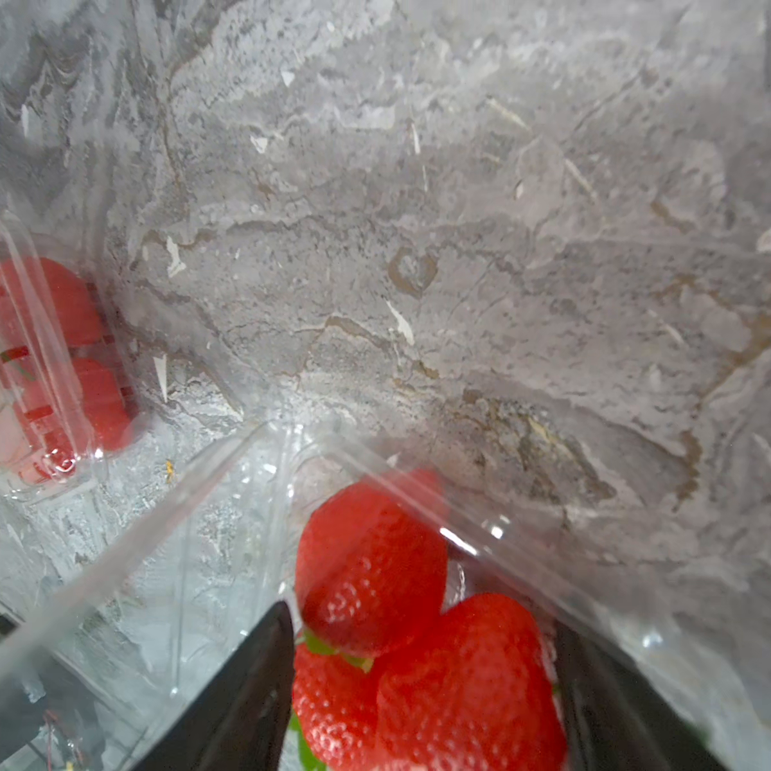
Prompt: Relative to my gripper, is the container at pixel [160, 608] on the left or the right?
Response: Left.

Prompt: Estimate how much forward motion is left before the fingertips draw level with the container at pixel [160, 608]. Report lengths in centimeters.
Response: About 9.4 centimeters.

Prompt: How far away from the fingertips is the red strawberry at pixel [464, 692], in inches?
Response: About 0.5 inches.

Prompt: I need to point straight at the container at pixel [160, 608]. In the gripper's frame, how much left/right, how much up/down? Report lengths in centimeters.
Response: Left by 14.7 centimeters, then down by 12.0 centimeters.

